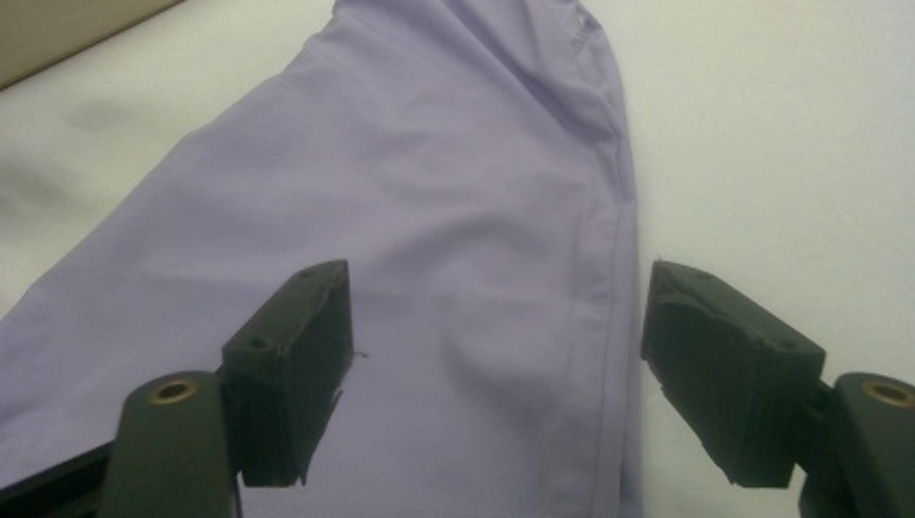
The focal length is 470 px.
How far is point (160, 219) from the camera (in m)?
0.196
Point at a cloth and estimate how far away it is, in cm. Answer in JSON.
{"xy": [432, 195], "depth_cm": 20.7}
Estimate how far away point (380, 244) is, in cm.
19.1
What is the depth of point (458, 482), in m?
0.137
